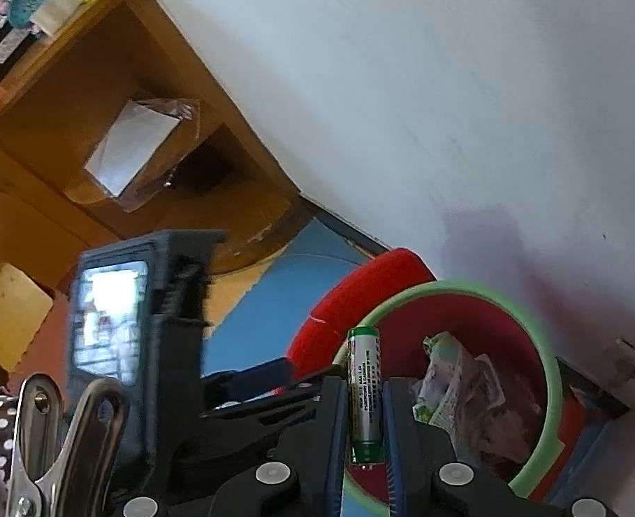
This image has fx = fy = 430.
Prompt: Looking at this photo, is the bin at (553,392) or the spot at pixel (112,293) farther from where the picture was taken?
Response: the bin at (553,392)

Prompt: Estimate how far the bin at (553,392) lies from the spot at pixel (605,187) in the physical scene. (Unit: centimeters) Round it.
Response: 19 centimeters

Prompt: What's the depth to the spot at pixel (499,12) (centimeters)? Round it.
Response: 22 centimeters

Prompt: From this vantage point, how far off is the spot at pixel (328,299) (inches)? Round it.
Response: 19 inches

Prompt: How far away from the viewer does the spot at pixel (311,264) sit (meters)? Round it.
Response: 1.11 meters

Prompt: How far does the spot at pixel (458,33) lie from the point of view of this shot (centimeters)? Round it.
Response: 26 centimeters

